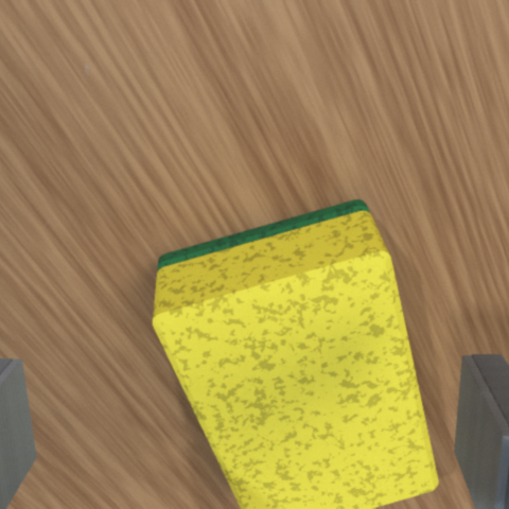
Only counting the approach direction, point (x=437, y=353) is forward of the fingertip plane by 8.3 cm.
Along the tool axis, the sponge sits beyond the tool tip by 4.0 cm.
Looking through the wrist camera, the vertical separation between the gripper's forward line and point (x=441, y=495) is 10.3 cm down.
